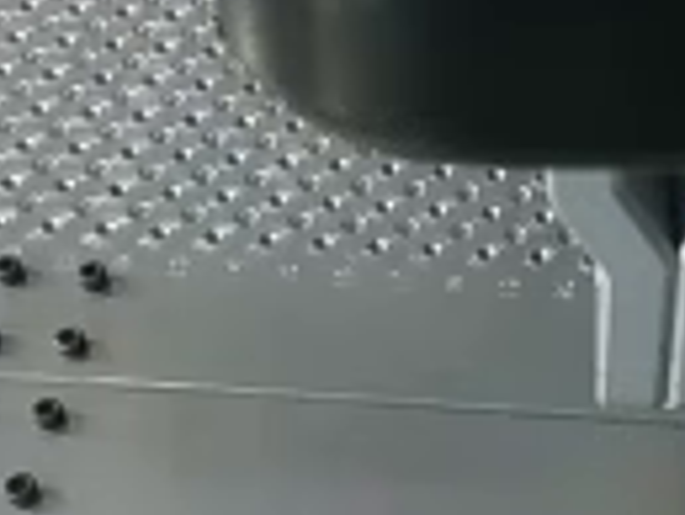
- distance camera the point at x=384, y=374
Tell me briefly.
- About 0.552 m.
- Estimate how far from the lens the point at x=390, y=443 is. Tell me briefly.
- It's about 0.533 m away.
- Estimate the camera's range to the point at x=172, y=496. Tell me briefly.
- I'd say 0.526 m.
- How far away from the viewer does the point at x=512, y=273 sit? Tell me briefly.
- It's roughly 0.578 m from the lens.
- The point at x=554, y=390 is how far from the camera? Tell me briefly.
- Roughly 0.542 m.
- So how far away from us is the point at x=379, y=374 in this picture? Tell me briefly.
- The camera is 0.552 m from the point at x=379, y=374.
